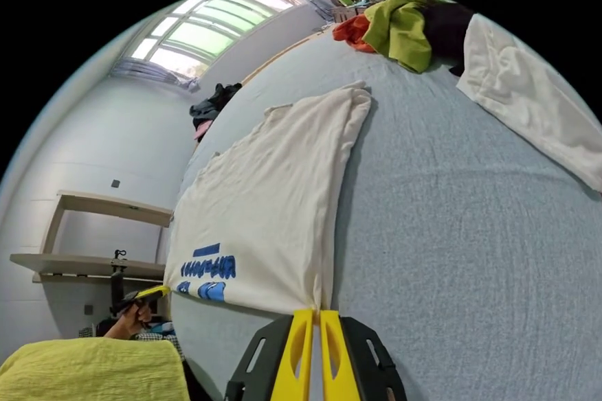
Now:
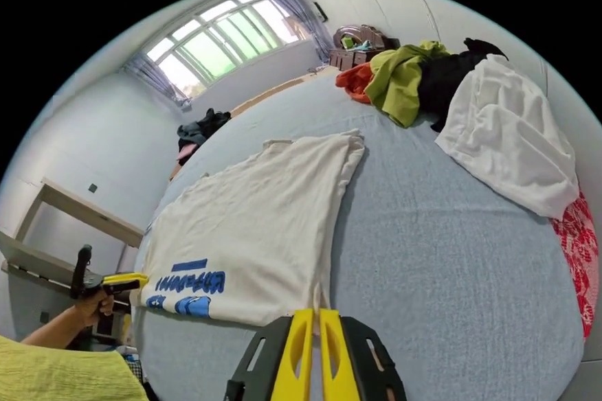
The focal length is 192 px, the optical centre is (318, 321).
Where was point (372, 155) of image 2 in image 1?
[382, 108]
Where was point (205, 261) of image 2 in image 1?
[218, 245]
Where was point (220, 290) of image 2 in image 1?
[233, 275]
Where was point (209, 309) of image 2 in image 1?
[224, 294]
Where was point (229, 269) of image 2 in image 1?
[240, 253]
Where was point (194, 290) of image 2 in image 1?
[212, 275]
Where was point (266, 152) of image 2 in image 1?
[268, 121]
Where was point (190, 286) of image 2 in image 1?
[208, 271]
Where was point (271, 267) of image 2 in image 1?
[274, 252]
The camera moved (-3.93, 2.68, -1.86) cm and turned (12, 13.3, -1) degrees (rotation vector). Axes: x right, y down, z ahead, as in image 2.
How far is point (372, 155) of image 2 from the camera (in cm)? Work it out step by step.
Same point in image 1: (382, 108)
Lens distortion: too large to triangulate
Depth by eye ≈ 21.5 cm
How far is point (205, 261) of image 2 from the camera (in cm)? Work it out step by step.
Same point in image 1: (218, 245)
Lens distortion: too large to triangulate
Depth by eye ≈ 27.7 cm
